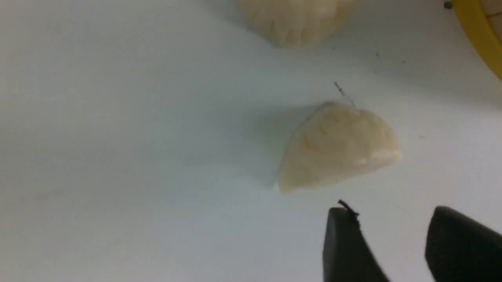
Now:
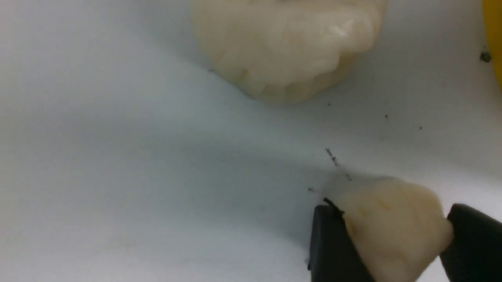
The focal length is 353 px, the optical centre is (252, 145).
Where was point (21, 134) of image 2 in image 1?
[126, 98]
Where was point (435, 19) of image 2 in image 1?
out of view
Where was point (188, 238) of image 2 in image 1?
[239, 163]
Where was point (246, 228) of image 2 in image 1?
[279, 154]
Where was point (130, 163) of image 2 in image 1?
[196, 112]
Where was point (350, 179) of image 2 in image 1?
[351, 112]
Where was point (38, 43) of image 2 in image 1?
[133, 36]
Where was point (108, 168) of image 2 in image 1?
[182, 116]
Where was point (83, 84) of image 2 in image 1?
[163, 61]
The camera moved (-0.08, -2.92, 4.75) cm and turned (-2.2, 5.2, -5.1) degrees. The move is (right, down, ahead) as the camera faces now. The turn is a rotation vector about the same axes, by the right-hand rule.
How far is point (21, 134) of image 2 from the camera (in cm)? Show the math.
Match in image 1: (126, 98)
Lens distortion: small
Without the rotation = (126, 98) rotated by (2.2, -5.2, 5.1) degrees = (93, 69)
Shift in x = 93 - 21 = 72 px
Pixels from centre = 93 - 252 = -159 px
Depth = (focal length * move right - pixels from centre * move ahead) / shift = (353 * (-0.08) - (-159) * 4.75) / 72 = (-28.24 - (-755.25)) / 72 = 727.01 / 72 = 10.1 cm
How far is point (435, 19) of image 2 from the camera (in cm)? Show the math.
Match in image 1: out of view, so can't triangulate
Depth: about 11.4 cm
